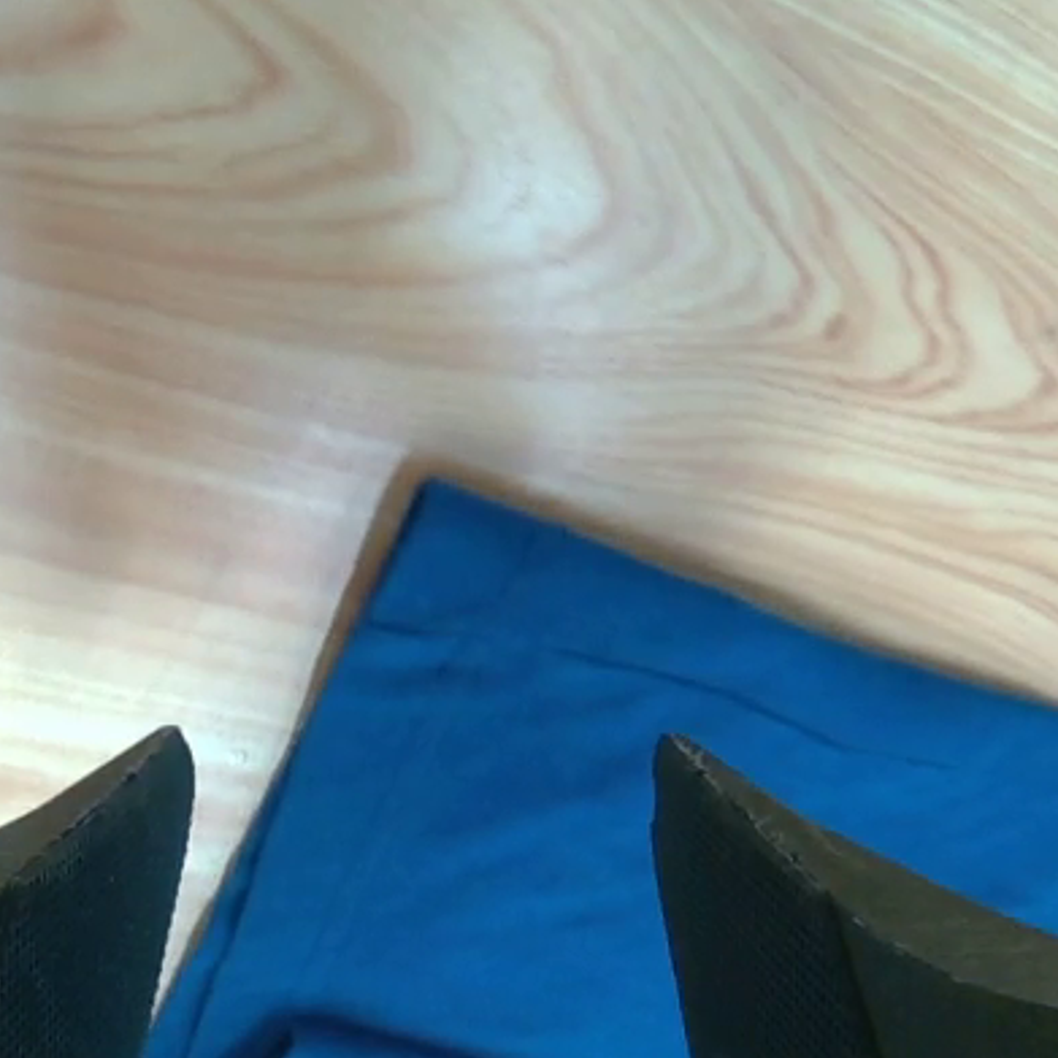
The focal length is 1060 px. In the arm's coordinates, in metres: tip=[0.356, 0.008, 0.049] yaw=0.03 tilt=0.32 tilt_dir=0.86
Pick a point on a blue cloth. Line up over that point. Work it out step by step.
Blue cloth: at (418, 1048)
Spot straight below the gripper: (373, 621)
Error right in the picture ≈ 0.009 m
Error up in the picture ≈ -0.137 m
Picture right, in the arm's axes = (cos(yaw), sin(yaw)) = (cos(0.03), sin(0.03)) = (1.000, 0.030)
Picture up, in the arm's axes = (-sin(yaw), cos(yaw)) = (-0.030, 1.000)
Move = error right * picture right + error up * picture up = 0.009 * (1.000, 0.030) + (-0.137) * (-0.030, 1.000) = (0.013, -0.137) m
Goal = tip + move = (0.356, 0.008) + (0.013, -0.137) = (0.369, -0.129) m
Distance to move = sqrt(0.013^2 + (-0.137)^2) = 0.138 m
Lined up before the move (within 0.02 m)? 0.138 >= 0.02, so no
